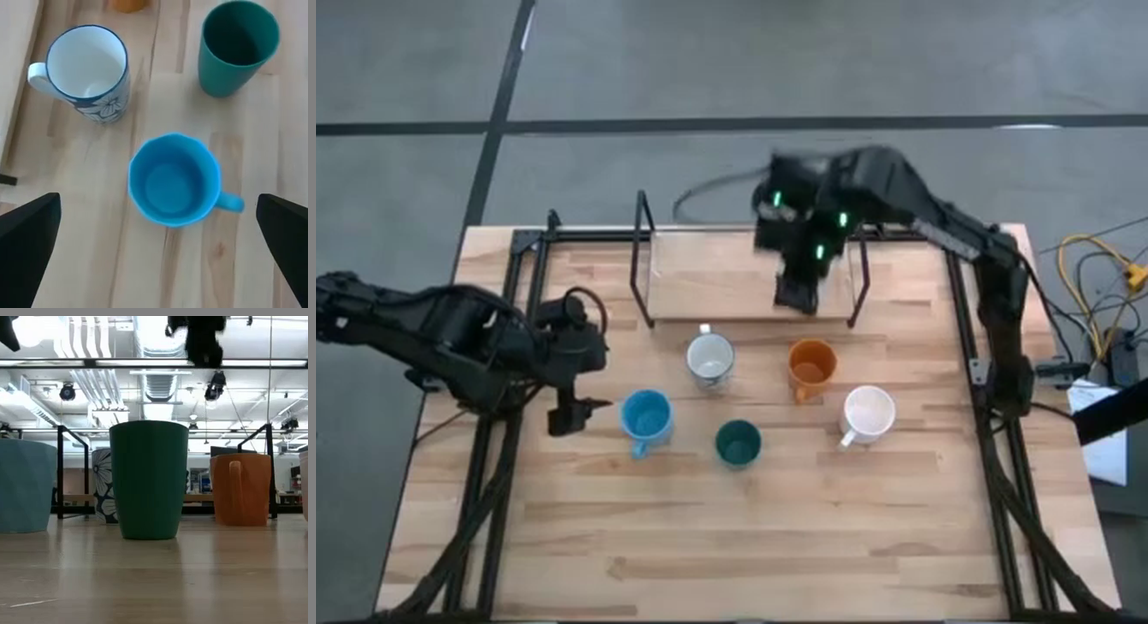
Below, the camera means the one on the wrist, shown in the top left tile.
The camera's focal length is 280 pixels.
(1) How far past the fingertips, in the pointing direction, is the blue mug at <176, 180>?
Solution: 22.1 centimeters
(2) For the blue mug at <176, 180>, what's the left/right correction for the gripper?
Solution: right 4.0 centimeters
